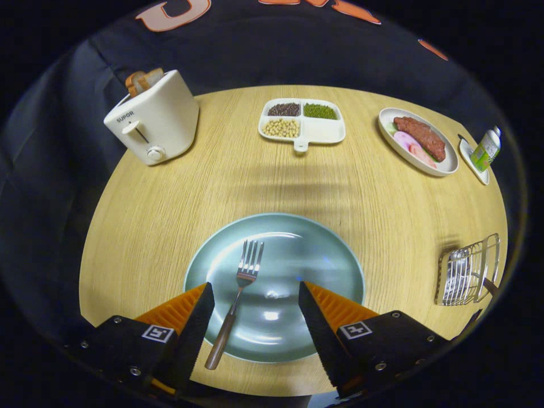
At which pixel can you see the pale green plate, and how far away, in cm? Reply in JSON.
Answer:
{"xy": [306, 255], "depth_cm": 21.0}

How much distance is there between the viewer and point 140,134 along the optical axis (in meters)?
0.23

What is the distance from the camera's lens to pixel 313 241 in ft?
0.70

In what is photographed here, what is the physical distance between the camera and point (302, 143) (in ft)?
0.91

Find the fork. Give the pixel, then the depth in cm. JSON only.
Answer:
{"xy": [237, 298], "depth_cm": 18.7}

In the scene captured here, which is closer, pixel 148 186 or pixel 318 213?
pixel 318 213

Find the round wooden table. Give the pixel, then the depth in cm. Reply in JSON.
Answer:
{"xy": [159, 215], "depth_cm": 26.9}

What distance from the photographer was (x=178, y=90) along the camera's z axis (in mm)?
272

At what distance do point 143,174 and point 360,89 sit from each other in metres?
0.66

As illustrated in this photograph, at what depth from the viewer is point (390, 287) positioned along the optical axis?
182mm

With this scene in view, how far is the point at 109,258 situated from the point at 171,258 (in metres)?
0.17

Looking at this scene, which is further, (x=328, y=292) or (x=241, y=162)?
(x=241, y=162)

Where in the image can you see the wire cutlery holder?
(471, 272)

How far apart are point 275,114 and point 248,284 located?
1.138 feet

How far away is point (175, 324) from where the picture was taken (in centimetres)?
7.0

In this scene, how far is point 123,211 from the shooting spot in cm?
28.5

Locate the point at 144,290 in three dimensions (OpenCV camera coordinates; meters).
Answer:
(-0.195, 0.155, 0.206)

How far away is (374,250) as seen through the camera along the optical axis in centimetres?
21.0

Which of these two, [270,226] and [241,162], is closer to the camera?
[270,226]

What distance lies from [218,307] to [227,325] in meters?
0.04

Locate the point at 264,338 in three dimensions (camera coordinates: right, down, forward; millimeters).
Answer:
(-3, 182, 164)
